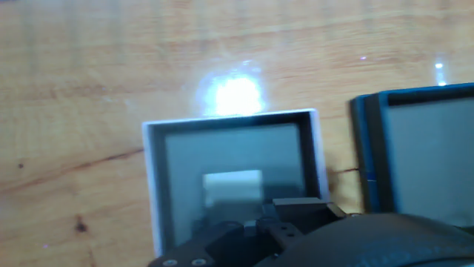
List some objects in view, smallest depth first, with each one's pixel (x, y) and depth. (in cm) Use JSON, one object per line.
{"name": "white rectangular block", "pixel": [245, 185], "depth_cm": 29.7}
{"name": "white square box", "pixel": [201, 173], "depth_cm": 34.5}

